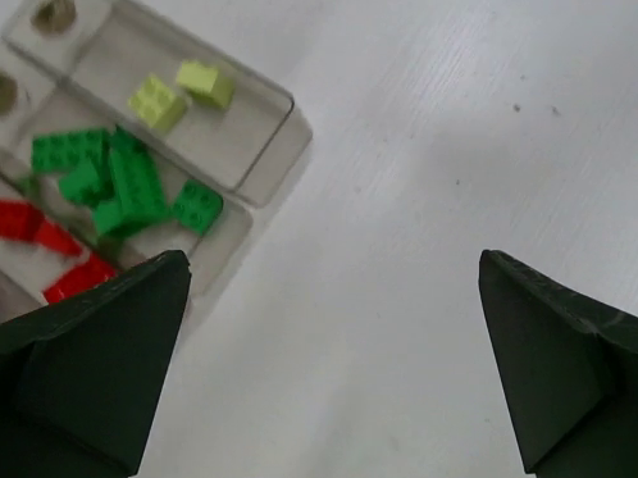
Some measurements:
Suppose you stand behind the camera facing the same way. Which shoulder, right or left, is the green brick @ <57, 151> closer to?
Left.
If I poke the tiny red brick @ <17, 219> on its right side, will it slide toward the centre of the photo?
No.
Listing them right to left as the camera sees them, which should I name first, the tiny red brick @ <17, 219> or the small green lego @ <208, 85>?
The small green lego.
